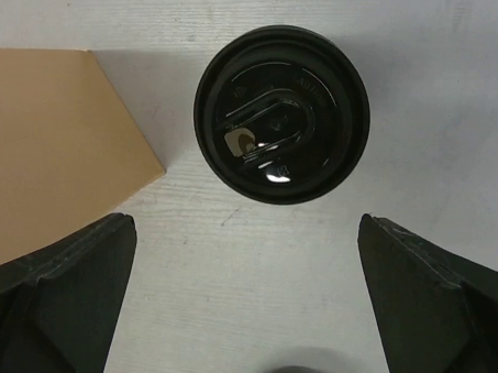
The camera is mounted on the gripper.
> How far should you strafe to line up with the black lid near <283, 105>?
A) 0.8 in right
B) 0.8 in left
A)
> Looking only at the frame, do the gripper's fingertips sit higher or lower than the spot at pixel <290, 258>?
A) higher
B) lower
A)
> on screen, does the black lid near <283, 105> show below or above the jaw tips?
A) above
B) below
A)
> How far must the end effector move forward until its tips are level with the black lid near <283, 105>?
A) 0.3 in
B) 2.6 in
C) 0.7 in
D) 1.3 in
B)
